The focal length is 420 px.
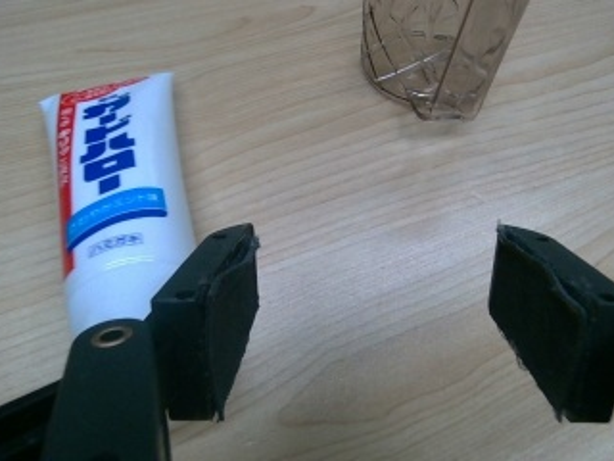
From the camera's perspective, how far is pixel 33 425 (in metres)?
0.065

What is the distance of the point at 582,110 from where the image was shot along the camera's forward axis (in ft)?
0.689

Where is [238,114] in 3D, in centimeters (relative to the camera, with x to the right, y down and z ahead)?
(-3.4, -5.8, 21.1)

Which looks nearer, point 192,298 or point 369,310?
point 192,298

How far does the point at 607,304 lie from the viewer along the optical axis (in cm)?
6.3

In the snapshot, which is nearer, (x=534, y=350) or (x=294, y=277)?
(x=534, y=350)

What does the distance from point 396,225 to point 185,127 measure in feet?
0.369

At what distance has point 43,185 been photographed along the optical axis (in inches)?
7.42

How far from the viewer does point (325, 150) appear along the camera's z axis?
196mm

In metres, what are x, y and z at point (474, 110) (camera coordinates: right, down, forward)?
(0.074, -0.053, 0.178)

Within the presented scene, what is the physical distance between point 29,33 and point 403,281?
0.837 feet

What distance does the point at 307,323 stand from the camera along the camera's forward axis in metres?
0.150

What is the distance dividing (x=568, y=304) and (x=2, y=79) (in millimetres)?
274

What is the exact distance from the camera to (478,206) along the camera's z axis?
0.177 meters

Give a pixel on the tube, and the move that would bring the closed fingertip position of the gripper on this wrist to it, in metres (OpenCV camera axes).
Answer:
(116, 193), offset (-0.080, -0.020, 0.028)

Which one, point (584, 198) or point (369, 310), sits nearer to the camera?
point (369, 310)

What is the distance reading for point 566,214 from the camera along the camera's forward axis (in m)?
0.174

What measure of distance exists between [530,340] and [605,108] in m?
0.193
